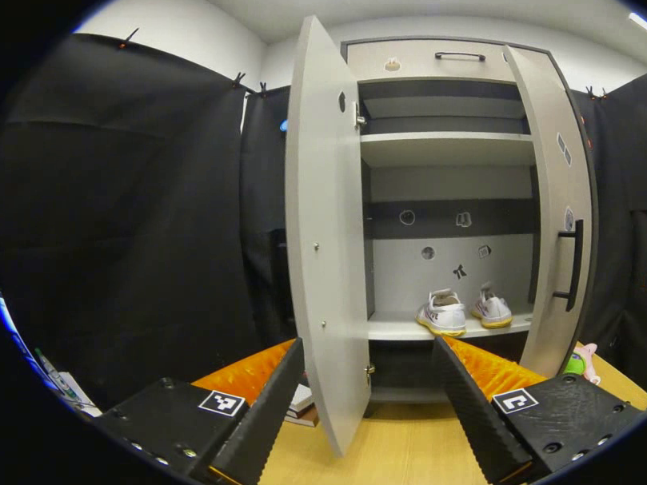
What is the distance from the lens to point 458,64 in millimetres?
353

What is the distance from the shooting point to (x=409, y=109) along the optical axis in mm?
559

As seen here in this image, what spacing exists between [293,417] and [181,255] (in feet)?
2.391

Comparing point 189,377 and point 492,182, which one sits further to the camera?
point 189,377

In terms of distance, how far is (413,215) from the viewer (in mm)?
669

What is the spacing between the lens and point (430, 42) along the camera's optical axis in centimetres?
36.5

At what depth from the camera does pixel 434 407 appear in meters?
0.532

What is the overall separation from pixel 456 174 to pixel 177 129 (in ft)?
3.397

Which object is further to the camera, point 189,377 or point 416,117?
point 189,377

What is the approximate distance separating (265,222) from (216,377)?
106.1cm

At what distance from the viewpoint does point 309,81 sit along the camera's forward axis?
0.739 ft

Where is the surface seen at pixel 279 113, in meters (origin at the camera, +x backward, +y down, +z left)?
(-1.091, -0.702, 0.244)

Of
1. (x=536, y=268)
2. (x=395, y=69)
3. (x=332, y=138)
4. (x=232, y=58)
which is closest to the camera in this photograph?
(x=332, y=138)

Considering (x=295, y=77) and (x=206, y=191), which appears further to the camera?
(x=206, y=191)

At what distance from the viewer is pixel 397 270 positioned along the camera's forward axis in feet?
2.278

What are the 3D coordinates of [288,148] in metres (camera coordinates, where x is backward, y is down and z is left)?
(-0.224, -0.099, 0.036)

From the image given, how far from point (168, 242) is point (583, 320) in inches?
48.41

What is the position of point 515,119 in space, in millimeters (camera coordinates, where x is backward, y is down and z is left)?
(-510, -416, -543)

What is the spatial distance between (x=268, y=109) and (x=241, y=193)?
1.640ft

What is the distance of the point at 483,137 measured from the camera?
36.4 cm

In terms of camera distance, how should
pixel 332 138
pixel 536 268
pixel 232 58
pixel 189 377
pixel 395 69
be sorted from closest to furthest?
pixel 332 138 → pixel 395 69 → pixel 536 268 → pixel 189 377 → pixel 232 58

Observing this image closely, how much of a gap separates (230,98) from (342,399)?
135.6 centimetres

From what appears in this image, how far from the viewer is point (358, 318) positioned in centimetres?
41.8
